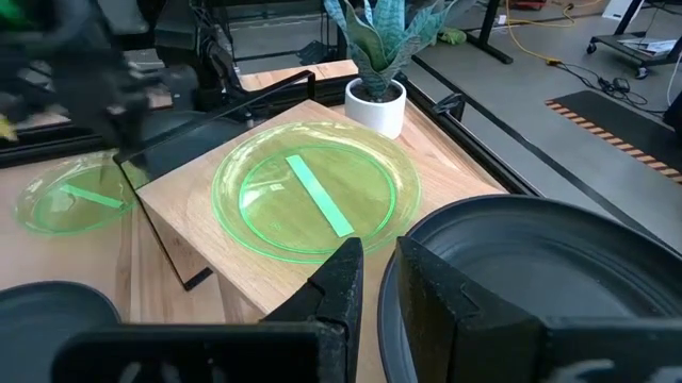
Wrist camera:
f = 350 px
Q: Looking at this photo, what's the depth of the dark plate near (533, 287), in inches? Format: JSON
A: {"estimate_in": 7.9}
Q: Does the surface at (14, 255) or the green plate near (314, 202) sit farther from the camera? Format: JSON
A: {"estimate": "surface at (14, 255)"}
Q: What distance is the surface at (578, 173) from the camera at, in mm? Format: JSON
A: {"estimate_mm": 1940}
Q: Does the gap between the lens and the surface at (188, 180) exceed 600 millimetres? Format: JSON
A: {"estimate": false}
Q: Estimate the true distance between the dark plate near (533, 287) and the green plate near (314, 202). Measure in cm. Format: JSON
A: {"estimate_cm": 15.5}
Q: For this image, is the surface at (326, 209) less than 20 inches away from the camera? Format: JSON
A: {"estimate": true}
